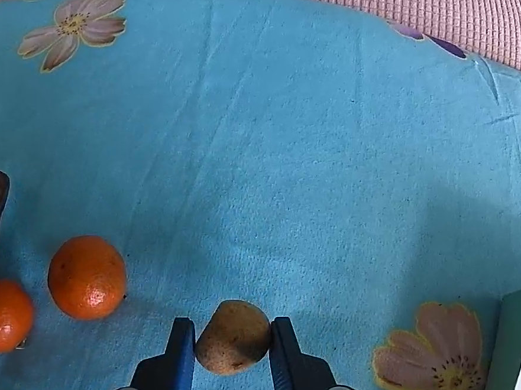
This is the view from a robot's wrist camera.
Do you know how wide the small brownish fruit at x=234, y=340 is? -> 0.021 m
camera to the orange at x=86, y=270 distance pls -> 0.136 m
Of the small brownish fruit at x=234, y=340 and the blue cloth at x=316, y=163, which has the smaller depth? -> the small brownish fruit
